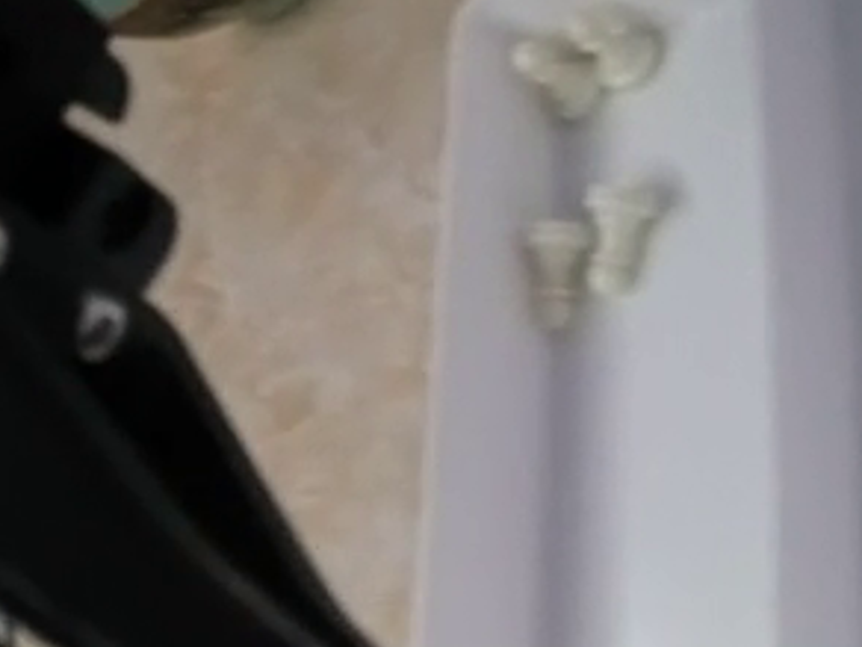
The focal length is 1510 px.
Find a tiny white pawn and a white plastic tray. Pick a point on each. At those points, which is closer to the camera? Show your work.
Tiny white pawn: pixel (618, 36), depth ~ 35.7 cm
White plastic tray: pixel (848, 592), depth ~ 27.3 cm
Depths: 27.3 < 35.7
Closer: white plastic tray
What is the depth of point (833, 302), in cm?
29.4
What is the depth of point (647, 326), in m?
0.331
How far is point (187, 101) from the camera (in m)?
0.518
